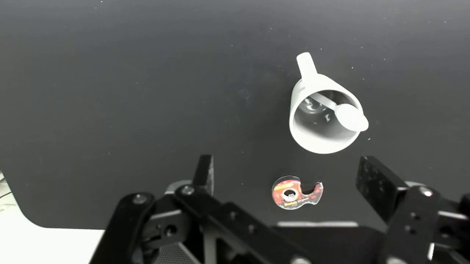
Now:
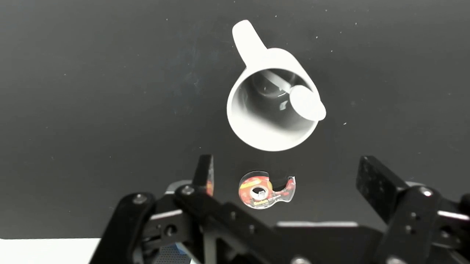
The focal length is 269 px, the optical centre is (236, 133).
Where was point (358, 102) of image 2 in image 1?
[383, 122]
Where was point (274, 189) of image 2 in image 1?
[303, 192]
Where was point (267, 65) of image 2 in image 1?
[325, 87]
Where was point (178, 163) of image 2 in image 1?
[222, 164]
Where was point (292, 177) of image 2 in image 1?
[319, 183]
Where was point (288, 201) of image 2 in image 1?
[315, 203]
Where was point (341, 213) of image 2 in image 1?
[361, 218]
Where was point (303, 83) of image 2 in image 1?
[349, 102]
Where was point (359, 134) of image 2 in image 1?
[382, 149]
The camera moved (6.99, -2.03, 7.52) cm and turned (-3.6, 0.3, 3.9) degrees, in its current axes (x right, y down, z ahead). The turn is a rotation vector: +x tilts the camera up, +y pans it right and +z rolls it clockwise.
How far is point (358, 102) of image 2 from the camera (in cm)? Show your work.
Match in image 1: (383, 122)
Lens distortion: small
Without the rotation = (383, 122) rotated by (3.6, -0.3, -3.9) degrees = (380, 95)
Shift in x = 380 - 358 = 22 px
Pixels from centre = 380 - 236 = 144 px
Depth = (focal length * move right - pixels from centre * move ahead) / shift = (269 * 6.99 - 144 * 7.52) / 22 = (1880.31 - 1082.88) / 22 = 797.43 / 22 = 36.2 cm
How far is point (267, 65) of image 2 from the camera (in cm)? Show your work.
Match in image 1: (325, 87)
Lens distortion: small
Without the rotation = (325, 87) rotated by (3.6, -0.3, -3.9) degrees = (321, 63)
Shift in x = 321 - 267 = 54 px
Pixels from centre = 321 - 236 = 85 px
Depth = (focal length * move right - pixels from centre * move ahead) / shift = (269 * 6.99 - 85 * 7.52) / 54 = (1880.31 - 639.2) / 54 = 1241.11 / 54 = 23.0 cm
